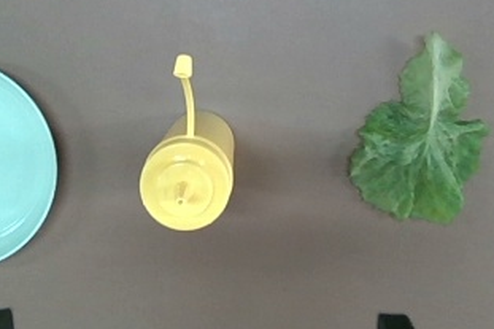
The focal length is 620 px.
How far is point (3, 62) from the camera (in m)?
0.572
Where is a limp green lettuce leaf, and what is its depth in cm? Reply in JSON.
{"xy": [416, 154], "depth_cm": 55.6}
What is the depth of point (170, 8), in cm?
56.2
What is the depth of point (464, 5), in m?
0.556
